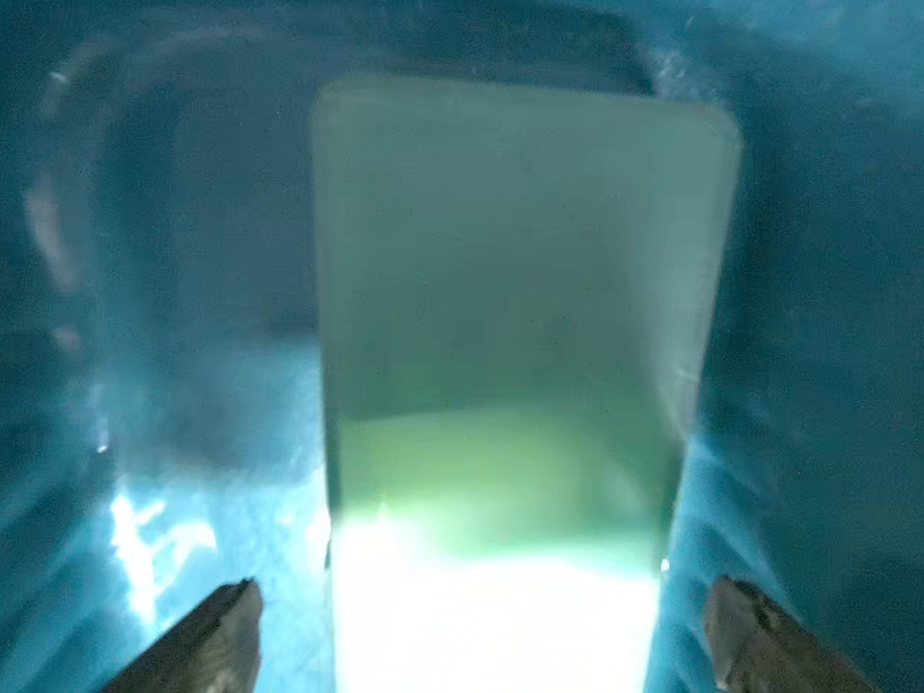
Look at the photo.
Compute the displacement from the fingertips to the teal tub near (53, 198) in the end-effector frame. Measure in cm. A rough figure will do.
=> 8 centimetres left, 7 centimetres up and 3 centimetres forward from the fingertips.
